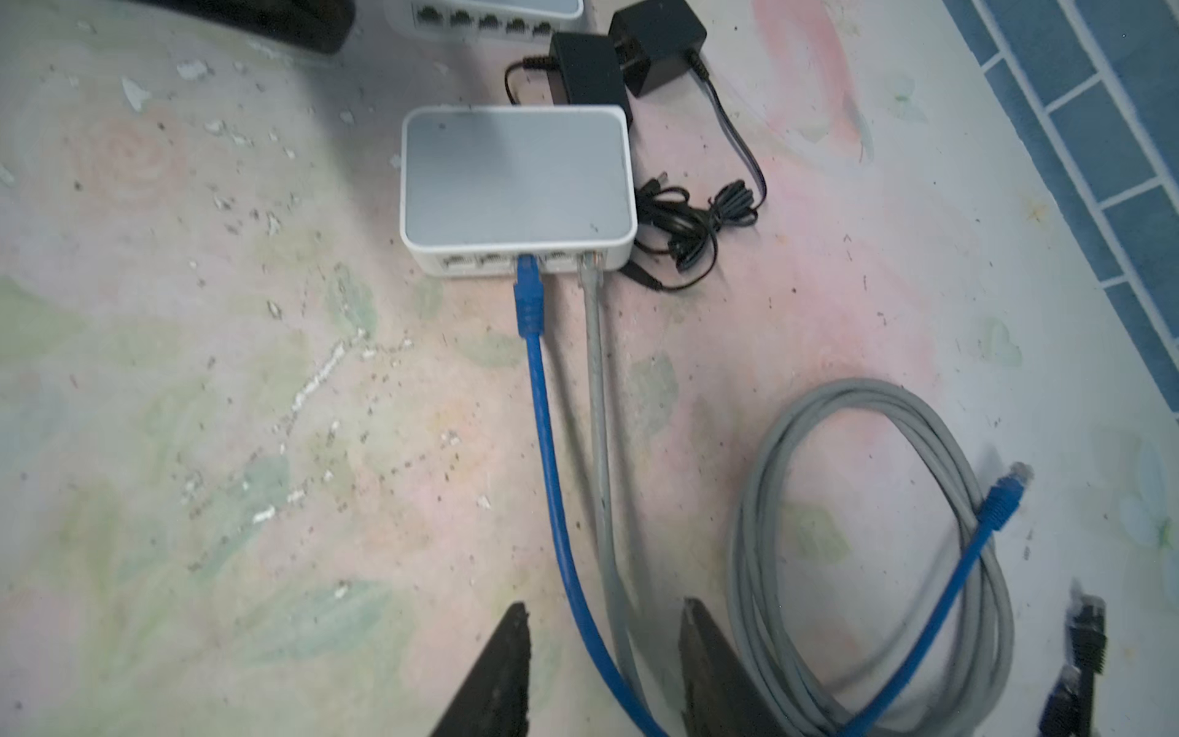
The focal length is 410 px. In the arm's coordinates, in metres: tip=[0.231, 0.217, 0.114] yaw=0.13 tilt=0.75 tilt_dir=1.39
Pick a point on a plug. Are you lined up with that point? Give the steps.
Plug: at (657, 29)
Spot straight below the gripper: (533, 557)
Offset right in the picture ≈ 0.059 m
Offset up in the picture ≈ 0.270 m
Picture right, in the arm's axes = (cos(yaw), sin(yaw)) = (cos(0.13), sin(0.13)) = (0.992, 0.130)
Picture up, in the arm's axes = (-sin(yaw), cos(yaw)) = (-0.130, 0.992)
Move = offset right × picture right + offset up × picture up = 0.059 × (0.992, 0.130) + 0.270 × (-0.130, 0.992) = (0.023, 0.276) m
Goal = tip + move = (0.231, 0.217) + (0.023, 0.276) = (0.254, 0.493) m
Distance to move = √(0.023² + 0.276²) = 0.277 m
Lined up (within 0.02 m)? 0.277 ≥ 0.02, so no
